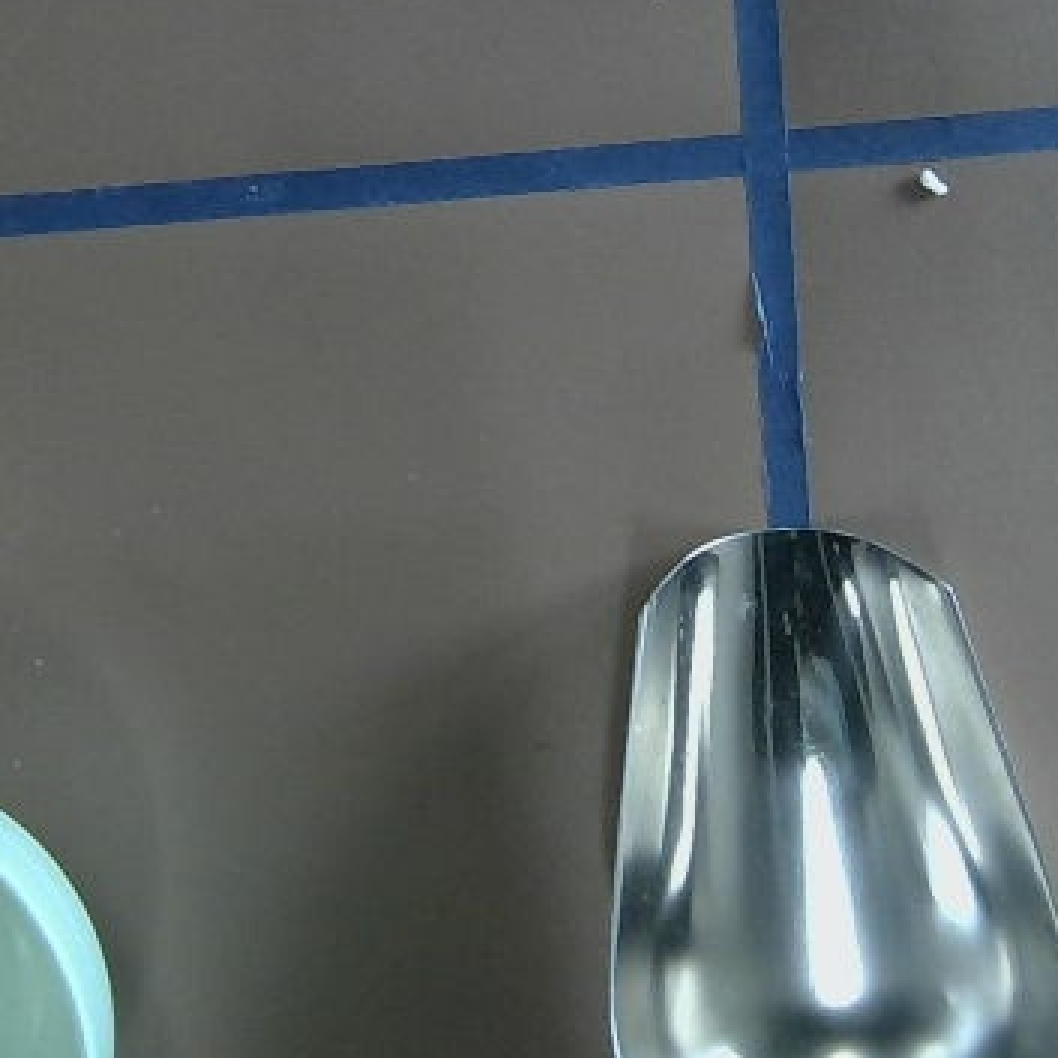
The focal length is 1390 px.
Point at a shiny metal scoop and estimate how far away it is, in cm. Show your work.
Position in the image: (834, 942)
Edge pixels: (621, 833), (1029, 833)
Size in the image = 1029 - 621 = 408 px
Real size ≈ 9.0 cm
Depth = focal length * real size / size in the image = 1390 * 9.0 / 408 = 30.7 cm
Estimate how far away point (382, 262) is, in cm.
33.3
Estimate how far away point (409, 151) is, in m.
0.332
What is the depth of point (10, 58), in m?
0.338
